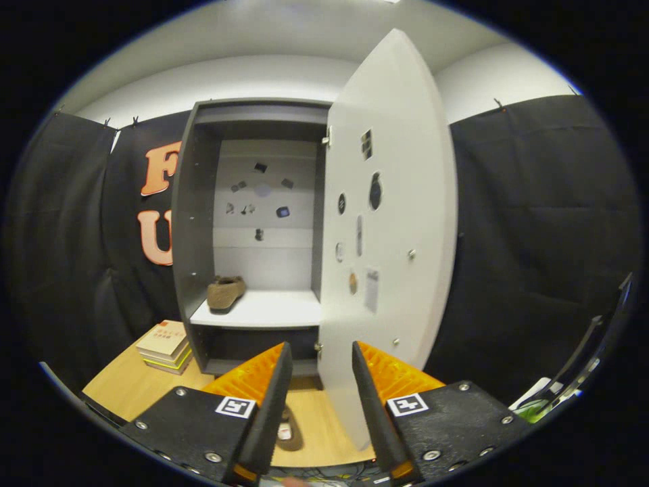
What's the length of the vector from the open shoe cabinet at (x=199, y=223) to the spot at pixel (x=478, y=317)?
A) 436 cm
B) 63 cm
C) 120 cm
D) 229 cm
Answer:
C)
what's the real distance the spot at pixel (x=245, y=134) to the spot at pixel (x=309, y=187)
A) 10 cm
B) 30 cm
C) 6 cm
D) 17 cm
Answer:
B)
What's the spatial distance between the spot at pixel (x=284, y=268) and the spot at pixel (x=209, y=178)?
A) 41 cm
B) 21 cm
Answer:
A)
The open shoe cabinet at (x=199, y=223) — depth?
A) 96 cm
B) 52 cm
Answer:
B)
Depth estimate for the spot at pixel (x=478, y=317), please.
A) 123 cm
B) 82 cm
C) 54 cm
Answer:
B)
How far away does the spot at pixel (x=284, y=268) sit from the point where this was shot?
A) 140 cm
B) 72 cm
Answer:
B)
Determine whether the spot at pixel (x=209, y=178) is positioned at a distance of less than 90 cm from the camera.
A) Yes
B) No
Answer:
A)
In this picture, how far from the camera is the spot at pixel (x=151, y=308)?
A) 76 cm
B) 53 cm
Answer:
A)
